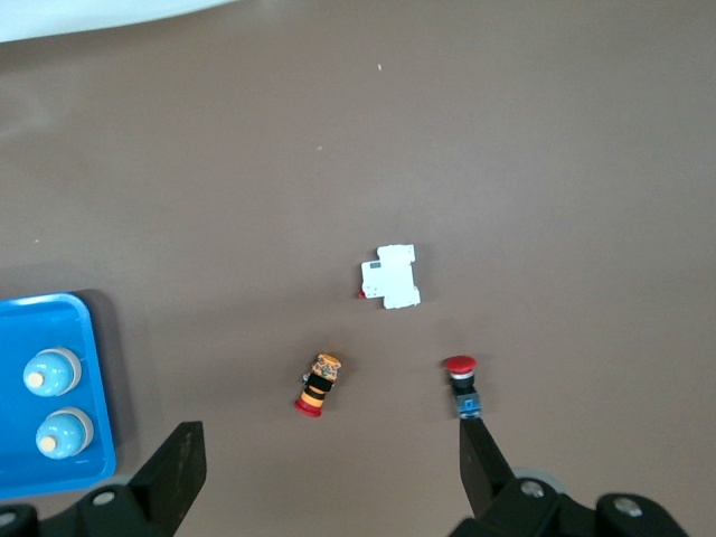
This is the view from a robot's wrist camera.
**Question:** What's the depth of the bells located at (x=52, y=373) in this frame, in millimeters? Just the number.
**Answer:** 557

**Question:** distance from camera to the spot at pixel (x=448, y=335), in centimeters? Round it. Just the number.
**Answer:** 57

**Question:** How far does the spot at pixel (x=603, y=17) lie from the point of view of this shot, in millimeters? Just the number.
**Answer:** 536

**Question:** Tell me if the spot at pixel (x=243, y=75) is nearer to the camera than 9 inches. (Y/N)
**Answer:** N

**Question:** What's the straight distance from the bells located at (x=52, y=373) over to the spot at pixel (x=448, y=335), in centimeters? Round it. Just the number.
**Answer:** 52

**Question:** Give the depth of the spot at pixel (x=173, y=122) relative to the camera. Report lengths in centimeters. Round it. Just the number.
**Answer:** 57

